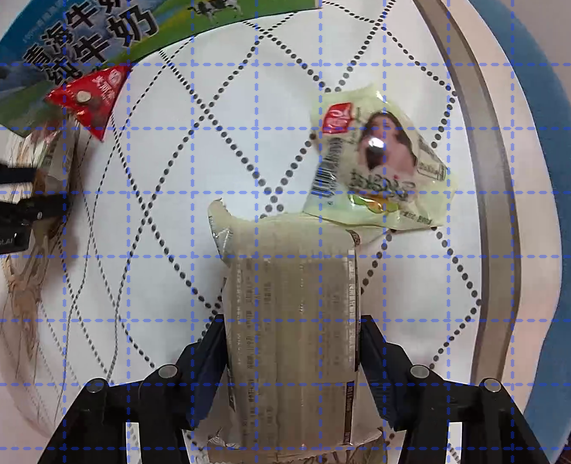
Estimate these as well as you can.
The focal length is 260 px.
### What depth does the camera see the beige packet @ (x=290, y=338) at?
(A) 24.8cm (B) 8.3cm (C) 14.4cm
(B)

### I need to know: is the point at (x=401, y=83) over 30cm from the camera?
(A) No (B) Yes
(A)

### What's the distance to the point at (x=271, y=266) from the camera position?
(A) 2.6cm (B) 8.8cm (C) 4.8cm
(B)

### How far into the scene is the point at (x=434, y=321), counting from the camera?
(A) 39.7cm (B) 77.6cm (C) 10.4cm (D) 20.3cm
(C)

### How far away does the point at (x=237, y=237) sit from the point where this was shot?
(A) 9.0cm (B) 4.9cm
(A)

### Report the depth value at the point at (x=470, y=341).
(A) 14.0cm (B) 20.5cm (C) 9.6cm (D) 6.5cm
(C)

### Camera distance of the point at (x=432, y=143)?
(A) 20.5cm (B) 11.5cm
(B)

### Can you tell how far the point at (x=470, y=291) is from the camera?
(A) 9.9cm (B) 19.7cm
(A)

